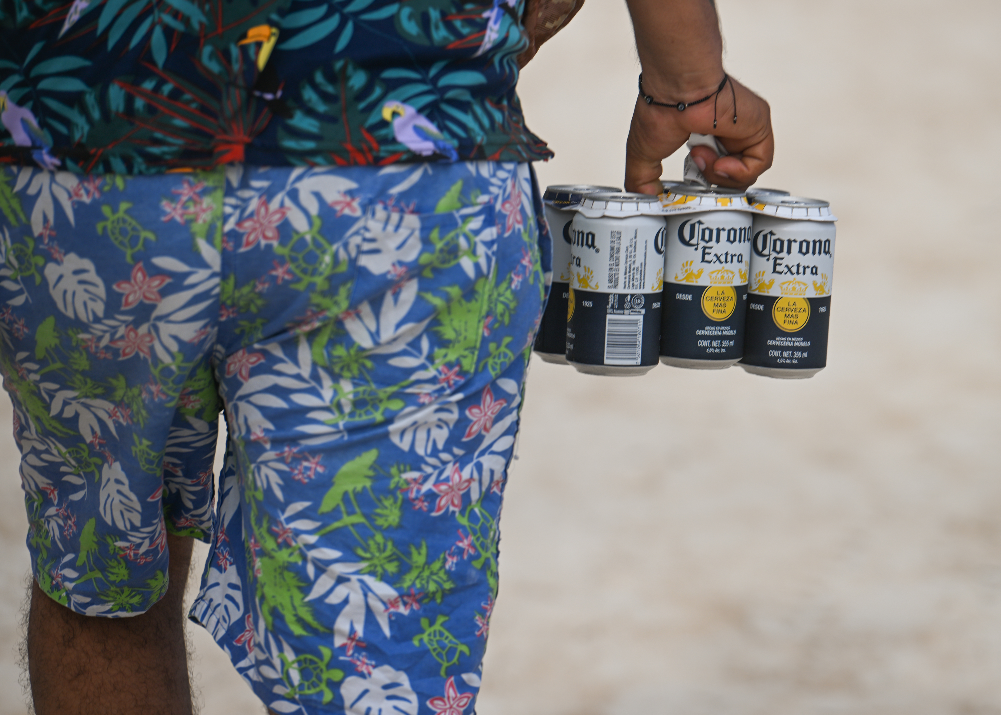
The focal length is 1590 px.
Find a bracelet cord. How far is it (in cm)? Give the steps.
Location: (697, 101)
Edge pixels: (643, 98), (736, 98)
Size in pixels = 736 - 643 = 93 px
Physical size ≈ 6.4 cm
Distance = focal length × physical size / size in pixels = 1590 × 6.4 / 93 = 109.4 cm
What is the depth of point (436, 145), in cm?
85.4
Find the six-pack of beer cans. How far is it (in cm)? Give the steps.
Location: (688, 280)
Edge pixels: (553, 277), (829, 283)
Size in pixels = √((829 - 553)² + (283 - 277)²) = 276 px
Physical size ≈ 19.4 cm
Distance = focal length × physical size / size in pixels = 1590 × 19.4 / 276 = 111.8 cm
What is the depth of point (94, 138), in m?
0.838
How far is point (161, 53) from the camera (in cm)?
83.0
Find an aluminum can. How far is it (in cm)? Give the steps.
Location: (615, 283)
Edge pixels: (611, 374), (621, 193)
Size in pixels = √((621 - 611)² + (374 - 193)²) = 181 px
Physical size ≈ 12.4 cm
Distance = focal length × physical size / size in pixels = 1590 × 12.4 / 181 = 108.9 cm
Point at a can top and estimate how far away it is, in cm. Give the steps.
Location: (703, 199)
Edge pixels: (661, 198), (747, 200)
Size in pixels = √((747 - 661)² + (200 - 198)²) = 86 px
Physical size ≈ 6.0 cm
Distance = focal length × physical size / size in pixels = 1590 × 6.0 / 86 = 110.9 cm
